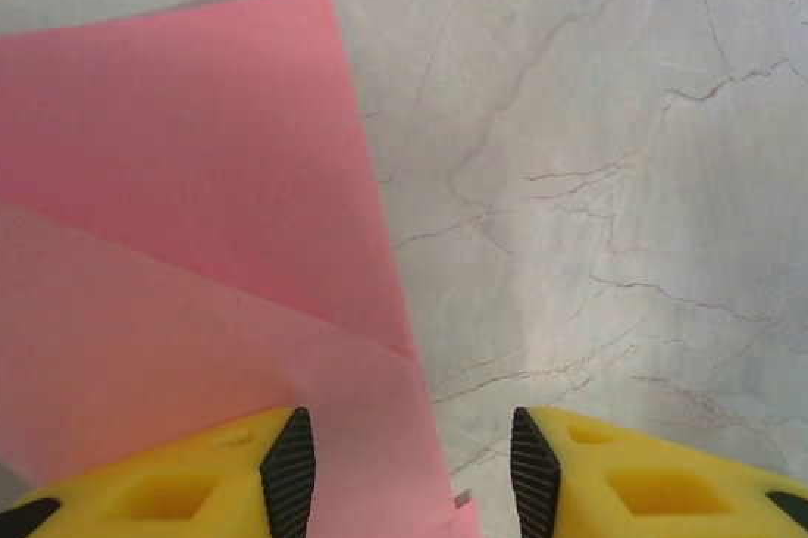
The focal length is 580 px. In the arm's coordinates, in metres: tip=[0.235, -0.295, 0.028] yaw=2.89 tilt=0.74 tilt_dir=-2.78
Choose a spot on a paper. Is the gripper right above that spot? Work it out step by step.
Paper: at (169, 266)
Spot straight below the gripper: (368, 413)
Error right in the picture ≈ -0.033 m
Error up in the picture ≈ 0.030 m
Picture right, in the arm's axes = (cos(yaw), sin(yaw)) = (cos(2.89), sin(2.89)) = (-0.969, 0.249)
Picture up, in the arm's axes = (-sin(yaw), cos(yaw)) = (-0.249, -0.969)
Move = error right × picture right + error up × picture up = -0.033 × (-0.969, 0.249) + 0.030 × (-0.249, -0.969) = (0.025, -0.037) m
New position = tip + move = (0.235, -0.295) + (0.025, -0.037) = (0.260, -0.332) m
Distance to move = √(0.025² + (-0.037)²) = 0.045 m
Lined up (within 0.02 m)? 0.045 ≥ 0.02, so no
